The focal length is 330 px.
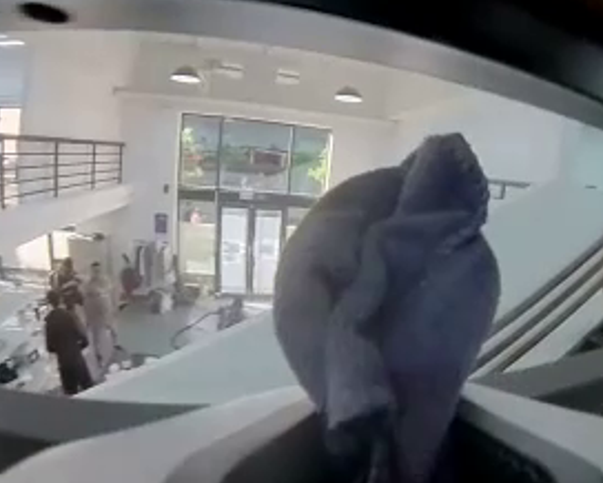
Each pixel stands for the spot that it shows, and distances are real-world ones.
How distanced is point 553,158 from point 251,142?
15.223 feet

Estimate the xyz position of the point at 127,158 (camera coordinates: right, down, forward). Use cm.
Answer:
(-285.6, -130.6, 531.1)

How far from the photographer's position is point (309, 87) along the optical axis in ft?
16.972

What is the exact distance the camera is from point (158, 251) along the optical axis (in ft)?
18.748

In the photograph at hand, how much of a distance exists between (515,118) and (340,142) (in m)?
3.520

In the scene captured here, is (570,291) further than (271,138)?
No

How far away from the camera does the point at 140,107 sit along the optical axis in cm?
512.2

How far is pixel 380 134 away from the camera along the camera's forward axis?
5736mm

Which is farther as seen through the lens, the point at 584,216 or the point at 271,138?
the point at 271,138

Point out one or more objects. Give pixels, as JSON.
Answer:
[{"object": "bunched blue-grey cloth", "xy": [393, 291]}]

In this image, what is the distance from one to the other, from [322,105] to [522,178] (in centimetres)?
368.4

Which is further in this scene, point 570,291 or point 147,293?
point 147,293

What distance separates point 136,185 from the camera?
5.442 meters

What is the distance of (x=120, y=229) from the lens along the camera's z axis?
18.237ft

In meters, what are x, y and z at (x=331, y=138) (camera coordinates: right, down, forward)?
(0.481, -1.802, 5.705)

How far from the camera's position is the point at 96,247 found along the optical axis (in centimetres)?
552.2

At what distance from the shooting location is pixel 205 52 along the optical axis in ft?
15.894

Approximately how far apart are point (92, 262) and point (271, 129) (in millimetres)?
3781
